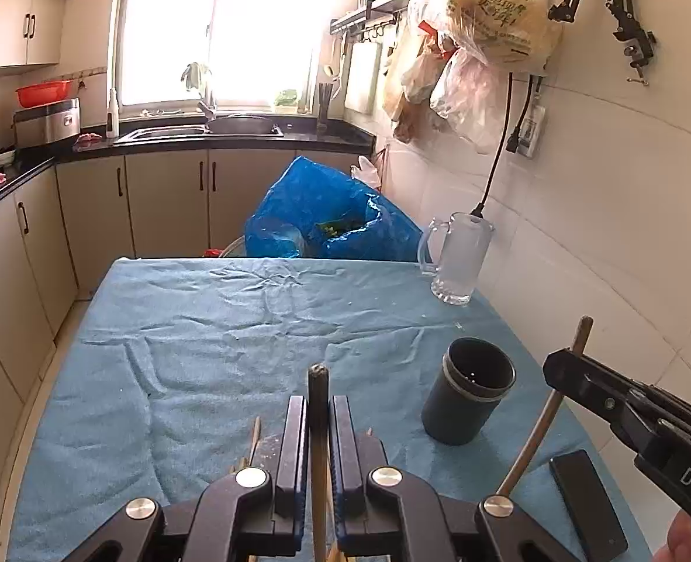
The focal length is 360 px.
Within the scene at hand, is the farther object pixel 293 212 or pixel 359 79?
pixel 359 79

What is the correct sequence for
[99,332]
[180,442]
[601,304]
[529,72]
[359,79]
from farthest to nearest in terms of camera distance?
[359,79], [529,72], [601,304], [99,332], [180,442]

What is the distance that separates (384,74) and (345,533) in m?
1.47

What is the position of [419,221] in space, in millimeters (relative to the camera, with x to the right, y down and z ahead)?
(246, -197, 1167)

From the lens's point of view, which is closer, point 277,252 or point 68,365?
point 68,365

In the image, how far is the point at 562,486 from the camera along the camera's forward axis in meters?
0.32

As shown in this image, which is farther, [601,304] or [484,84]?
[484,84]

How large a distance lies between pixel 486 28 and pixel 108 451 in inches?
33.79

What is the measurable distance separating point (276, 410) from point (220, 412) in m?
0.06

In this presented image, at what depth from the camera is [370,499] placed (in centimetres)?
7.1

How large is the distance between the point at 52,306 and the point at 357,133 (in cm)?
165.3

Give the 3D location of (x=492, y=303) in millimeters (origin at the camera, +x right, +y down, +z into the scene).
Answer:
(356, 48, 817)

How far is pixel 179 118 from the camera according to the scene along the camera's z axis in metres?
1.68

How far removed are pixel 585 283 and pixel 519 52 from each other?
0.45 m

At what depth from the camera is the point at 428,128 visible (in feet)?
3.53

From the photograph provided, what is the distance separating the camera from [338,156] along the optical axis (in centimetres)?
151.9

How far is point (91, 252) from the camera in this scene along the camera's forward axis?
4.626 ft

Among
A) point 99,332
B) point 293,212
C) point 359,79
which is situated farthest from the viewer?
point 359,79

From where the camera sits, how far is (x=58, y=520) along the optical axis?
0.624 ft

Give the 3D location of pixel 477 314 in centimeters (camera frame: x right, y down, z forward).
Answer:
(24.0, 5.8, 62.2)

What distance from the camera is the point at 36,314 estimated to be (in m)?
1.04

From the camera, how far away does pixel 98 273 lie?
1.48 meters

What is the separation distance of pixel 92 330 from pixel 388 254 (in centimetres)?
61.5
